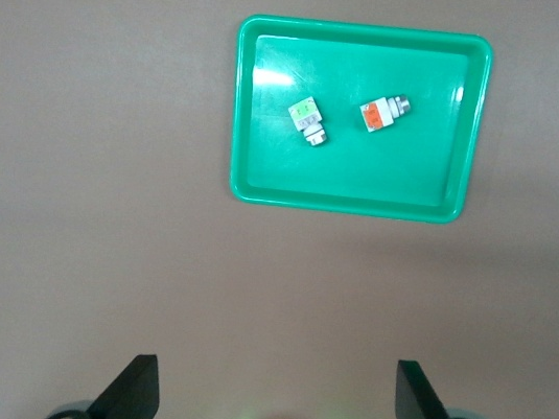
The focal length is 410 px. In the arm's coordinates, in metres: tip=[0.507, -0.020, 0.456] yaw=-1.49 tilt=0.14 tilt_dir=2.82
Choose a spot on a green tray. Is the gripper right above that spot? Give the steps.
Green tray: pixel (357, 207)
Going straight down, the gripper lands at: (312, 207)
Offset right in the image ≈ 0.066 m
Offset up in the image ≈ 0.000 m
Image right, in the arm's axes = (cos(yaw), sin(yaw)) = (cos(-1.49), sin(-1.49)) = (0.081, -0.997)
Image up, in the arm's axes = (-sin(yaw), cos(yaw)) = (0.997, 0.081)
Move = offset right × image right + offset up × image up = 0.066 × (0.081, -0.997) + 0.000 × (0.997, 0.081) = (0.005, -0.066) m
New position = tip + move = (0.507, -0.020) + (0.005, -0.066) = (0.512, -0.086) m
Length of the move = √(0.005² + (-0.066)²) = 0.066 m
Lined up (within 0.02 m)? 0.066 ≥ 0.02, so no
